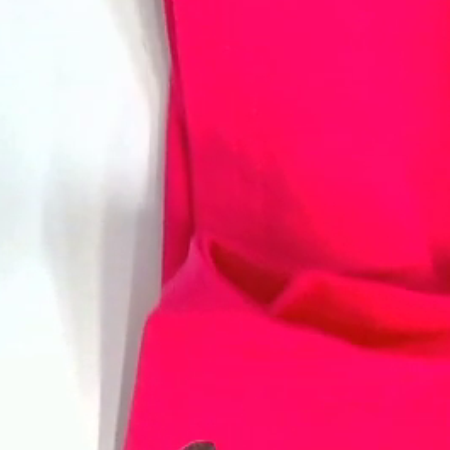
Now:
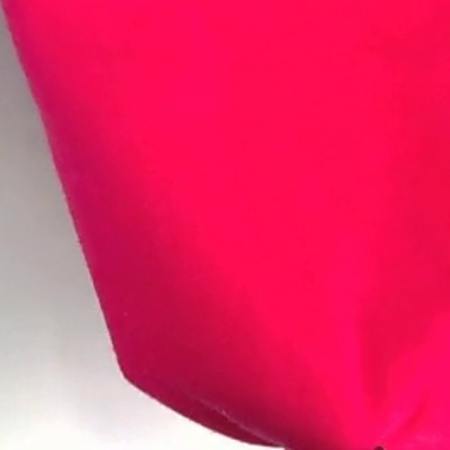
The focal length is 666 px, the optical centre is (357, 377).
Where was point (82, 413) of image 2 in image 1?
out of view
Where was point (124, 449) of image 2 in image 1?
out of view
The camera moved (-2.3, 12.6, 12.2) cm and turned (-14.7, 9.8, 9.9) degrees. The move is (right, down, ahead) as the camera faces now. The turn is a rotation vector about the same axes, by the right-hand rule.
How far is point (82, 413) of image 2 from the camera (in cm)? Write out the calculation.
Same point in image 1: out of view, so can't triangulate
Depth by eye ≈ 18.6 cm
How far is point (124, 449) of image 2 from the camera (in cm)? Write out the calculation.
Same point in image 1: out of view, so can't triangulate
Depth by eye ≈ 19.8 cm
